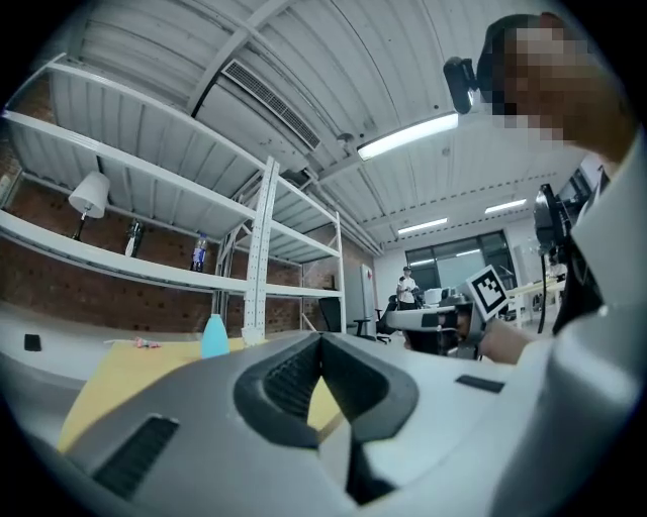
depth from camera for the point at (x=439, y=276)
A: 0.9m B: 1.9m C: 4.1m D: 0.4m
C
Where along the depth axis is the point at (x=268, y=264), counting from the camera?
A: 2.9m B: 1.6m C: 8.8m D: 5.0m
B
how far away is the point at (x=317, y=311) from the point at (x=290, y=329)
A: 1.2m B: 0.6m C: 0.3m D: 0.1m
B
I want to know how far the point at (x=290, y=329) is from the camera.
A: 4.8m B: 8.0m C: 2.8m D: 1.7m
D
